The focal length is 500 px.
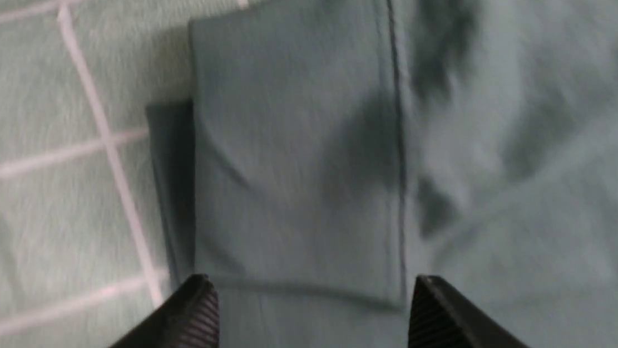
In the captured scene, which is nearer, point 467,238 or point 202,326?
point 202,326

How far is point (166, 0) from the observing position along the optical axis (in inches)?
5.68

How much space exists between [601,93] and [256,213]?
0.107 meters

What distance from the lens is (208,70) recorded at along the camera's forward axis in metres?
0.143

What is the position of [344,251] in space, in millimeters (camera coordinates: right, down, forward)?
(10, 23, 147)

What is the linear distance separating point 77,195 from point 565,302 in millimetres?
141

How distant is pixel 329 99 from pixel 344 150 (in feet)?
0.051

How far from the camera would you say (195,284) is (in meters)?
0.107

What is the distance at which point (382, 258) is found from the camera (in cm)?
14.8

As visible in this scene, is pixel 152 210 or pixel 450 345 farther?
pixel 152 210

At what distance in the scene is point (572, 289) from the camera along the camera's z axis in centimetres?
14.3

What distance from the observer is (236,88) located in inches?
5.68

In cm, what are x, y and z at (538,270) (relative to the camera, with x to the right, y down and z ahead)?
(6.5, 2.8, 14.4)

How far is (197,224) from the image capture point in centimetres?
14.3

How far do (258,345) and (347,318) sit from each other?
27mm

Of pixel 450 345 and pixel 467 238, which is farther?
pixel 467 238

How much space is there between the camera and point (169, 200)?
0.145 m

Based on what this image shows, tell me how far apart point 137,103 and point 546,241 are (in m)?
0.123

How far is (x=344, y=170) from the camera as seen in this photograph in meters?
0.146

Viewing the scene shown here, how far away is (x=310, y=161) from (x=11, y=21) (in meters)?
0.092

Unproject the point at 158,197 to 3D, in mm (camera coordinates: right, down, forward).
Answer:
(-43, 7, 144)
